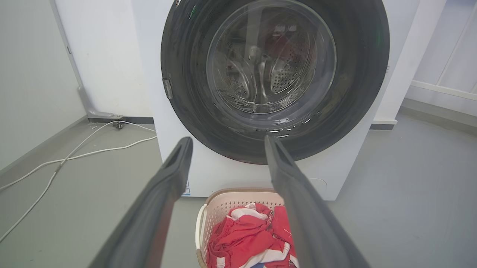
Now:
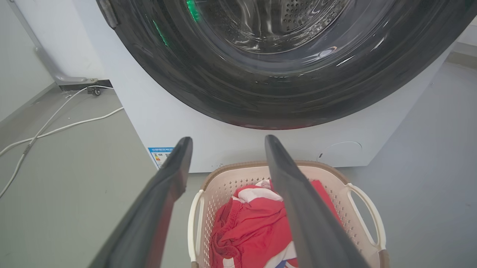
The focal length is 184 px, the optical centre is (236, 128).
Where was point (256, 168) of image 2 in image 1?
[246, 192]
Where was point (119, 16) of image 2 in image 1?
[173, 93]
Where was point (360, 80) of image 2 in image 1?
[311, 135]
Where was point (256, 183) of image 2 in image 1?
[245, 205]
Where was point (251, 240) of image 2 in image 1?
[238, 246]
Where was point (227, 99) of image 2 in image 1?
[228, 142]
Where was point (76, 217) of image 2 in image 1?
[99, 226]
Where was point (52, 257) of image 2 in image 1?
[76, 256]
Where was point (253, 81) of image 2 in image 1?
[246, 132]
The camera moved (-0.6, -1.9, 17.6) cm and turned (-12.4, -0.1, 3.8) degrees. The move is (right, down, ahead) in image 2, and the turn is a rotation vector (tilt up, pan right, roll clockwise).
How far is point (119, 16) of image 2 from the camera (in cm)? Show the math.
Same point in image 1: (173, 93)
Lens distortion: too large to triangulate
Depth by eye ~ 22.6 cm
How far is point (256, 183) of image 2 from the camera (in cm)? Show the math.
Same point in image 1: (245, 205)
Lens distortion: small
With the camera's turn undone = (245, 205) rotated by (12.4, 0.1, -3.8) degrees = (248, 161)
Disparity in y = 161 - 183 = -22 px
Pixels from centre = 161 - 128 = 33 px
Depth = (focal length * move down - pixels from centre * move ahead) / disparity = (184 * (-1.9) - 33 * 17.6) / (-22) = (-349.6 - 580.8) / (-22) = -930.4 / (-22) = 42.3 cm
